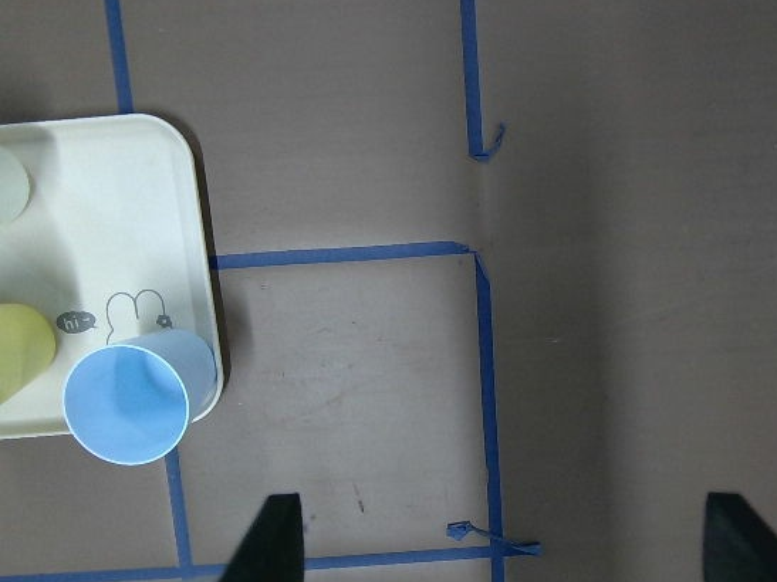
Q1. Check the distance from my fingertips to the yellow cup @ [26, 334].
A1. About 411 millimeters

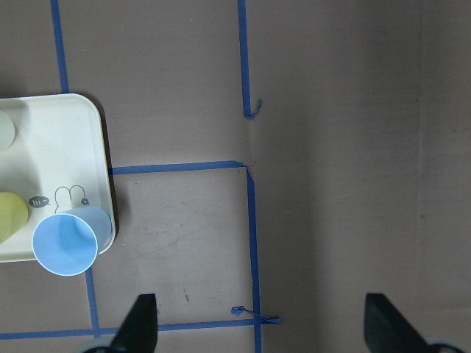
Q2. Check the distance from my fingertips to the yellow cup @ [13, 209].
A2. About 410 millimeters

